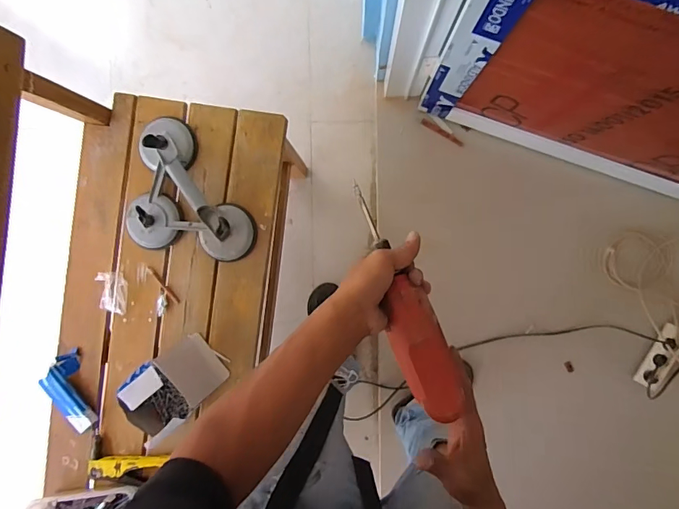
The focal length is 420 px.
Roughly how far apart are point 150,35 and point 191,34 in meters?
0.124

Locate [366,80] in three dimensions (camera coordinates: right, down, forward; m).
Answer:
(0.080, -0.504, 1.215)

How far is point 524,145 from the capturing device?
1256 mm

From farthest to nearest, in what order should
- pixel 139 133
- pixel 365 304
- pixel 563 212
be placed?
pixel 563 212 → pixel 139 133 → pixel 365 304

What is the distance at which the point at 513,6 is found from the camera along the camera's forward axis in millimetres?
610

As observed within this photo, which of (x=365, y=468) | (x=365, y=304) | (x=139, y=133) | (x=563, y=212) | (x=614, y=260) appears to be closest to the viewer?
(x=365, y=304)

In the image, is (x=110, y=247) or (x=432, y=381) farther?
(x=110, y=247)

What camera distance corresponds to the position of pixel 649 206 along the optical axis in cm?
121.2

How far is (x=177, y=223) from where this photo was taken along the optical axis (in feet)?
2.720

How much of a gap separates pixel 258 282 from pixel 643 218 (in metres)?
1.146

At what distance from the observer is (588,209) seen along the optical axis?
4.270ft

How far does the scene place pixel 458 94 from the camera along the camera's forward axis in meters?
0.980

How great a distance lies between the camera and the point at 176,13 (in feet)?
4.130

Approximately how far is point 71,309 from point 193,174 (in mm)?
371

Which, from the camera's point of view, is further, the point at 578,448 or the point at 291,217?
the point at 578,448

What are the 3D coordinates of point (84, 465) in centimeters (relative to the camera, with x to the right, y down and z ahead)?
(-52.1, 43.3, 87.0)

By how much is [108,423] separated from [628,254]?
4.456ft

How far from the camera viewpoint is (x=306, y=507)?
1.793ft

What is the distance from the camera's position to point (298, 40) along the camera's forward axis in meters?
1.256

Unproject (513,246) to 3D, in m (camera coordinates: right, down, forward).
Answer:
(0.603, -0.026, 1.444)

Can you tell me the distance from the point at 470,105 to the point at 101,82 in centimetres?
103.8

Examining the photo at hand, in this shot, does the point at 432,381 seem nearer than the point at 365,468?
Yes

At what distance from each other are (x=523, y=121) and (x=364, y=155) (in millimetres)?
446
